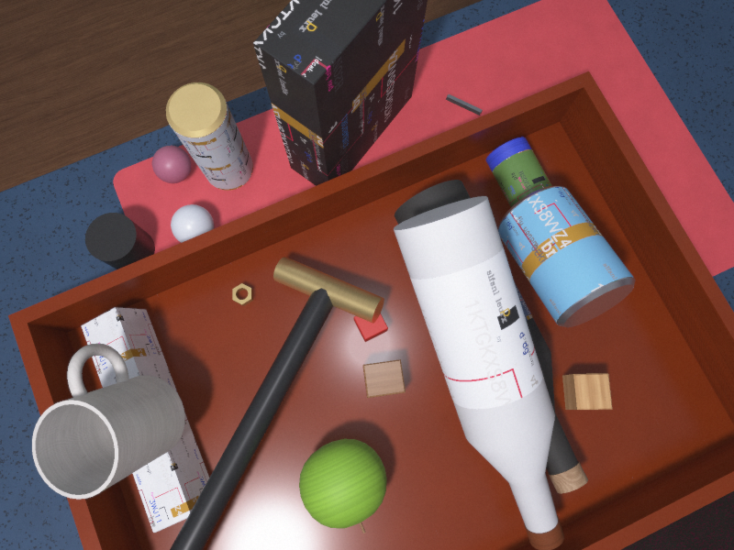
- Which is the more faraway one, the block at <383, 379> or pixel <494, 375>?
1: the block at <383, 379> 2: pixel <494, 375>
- 1
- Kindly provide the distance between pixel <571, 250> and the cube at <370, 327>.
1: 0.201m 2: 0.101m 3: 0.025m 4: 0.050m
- 1
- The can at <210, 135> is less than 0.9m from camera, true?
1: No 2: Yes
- 2
